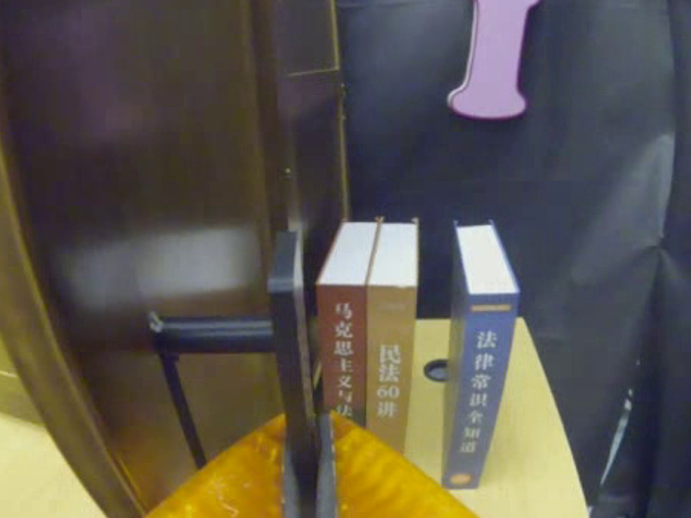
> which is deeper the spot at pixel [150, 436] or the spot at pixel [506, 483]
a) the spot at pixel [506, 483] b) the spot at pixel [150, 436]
a)
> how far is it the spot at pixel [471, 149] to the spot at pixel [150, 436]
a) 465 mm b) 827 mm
b)
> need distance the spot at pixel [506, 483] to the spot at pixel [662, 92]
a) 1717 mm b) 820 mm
b)
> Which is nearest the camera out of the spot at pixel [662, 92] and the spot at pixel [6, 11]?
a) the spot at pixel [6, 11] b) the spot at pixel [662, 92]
a)
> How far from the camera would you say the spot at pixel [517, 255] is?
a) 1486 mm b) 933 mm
b)
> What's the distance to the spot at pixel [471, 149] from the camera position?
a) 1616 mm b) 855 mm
b)
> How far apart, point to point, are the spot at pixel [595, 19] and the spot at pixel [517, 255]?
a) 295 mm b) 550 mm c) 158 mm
b)
